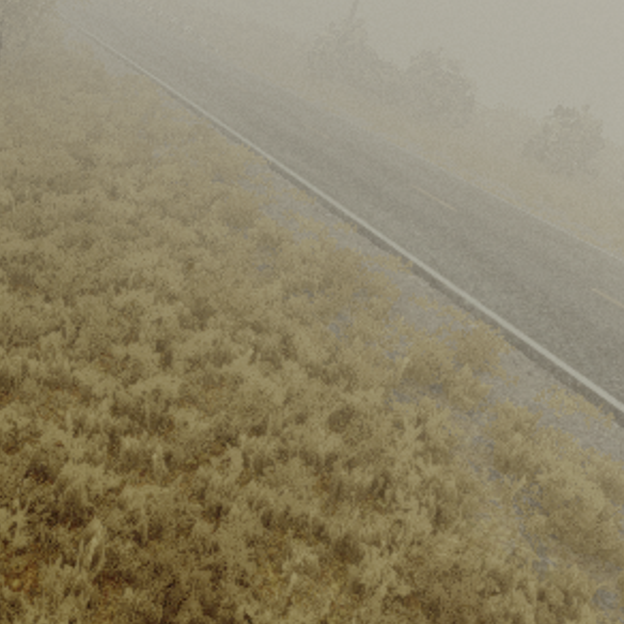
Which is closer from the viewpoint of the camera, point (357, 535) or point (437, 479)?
point (357, 535)

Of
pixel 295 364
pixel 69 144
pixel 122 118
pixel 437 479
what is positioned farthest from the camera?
pixel 122 118

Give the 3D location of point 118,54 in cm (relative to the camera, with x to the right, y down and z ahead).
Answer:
(-817, -1088, 2685)

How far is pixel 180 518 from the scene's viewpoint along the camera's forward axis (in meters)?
6.35

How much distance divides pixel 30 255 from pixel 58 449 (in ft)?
13.2

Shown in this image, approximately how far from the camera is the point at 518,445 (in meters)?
8.54

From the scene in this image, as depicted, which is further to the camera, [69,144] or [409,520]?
[69,144]

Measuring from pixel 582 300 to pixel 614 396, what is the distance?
143 inches

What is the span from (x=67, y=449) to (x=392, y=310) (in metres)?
6.57

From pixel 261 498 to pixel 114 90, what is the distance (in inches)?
641

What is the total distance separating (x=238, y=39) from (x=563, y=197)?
28843 millimetres

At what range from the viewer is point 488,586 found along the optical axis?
22.4ft

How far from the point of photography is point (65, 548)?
5.66 m

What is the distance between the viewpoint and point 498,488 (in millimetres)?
8284

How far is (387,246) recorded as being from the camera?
1421 centimetres

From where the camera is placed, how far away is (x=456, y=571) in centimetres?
643

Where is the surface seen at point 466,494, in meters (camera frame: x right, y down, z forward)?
(1.57, 1.82, 7.78)

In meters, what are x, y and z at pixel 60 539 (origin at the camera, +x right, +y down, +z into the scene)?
(-2.01, 1.75, 5.64)

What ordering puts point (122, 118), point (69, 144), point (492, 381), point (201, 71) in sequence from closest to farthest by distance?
point (492, 381), point (69, 144), point (122, 118), point (201, 71)

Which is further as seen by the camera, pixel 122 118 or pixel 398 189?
pixel 398 189

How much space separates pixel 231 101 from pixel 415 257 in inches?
486

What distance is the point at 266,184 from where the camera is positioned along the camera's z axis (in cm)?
1598

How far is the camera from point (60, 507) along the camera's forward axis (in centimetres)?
604
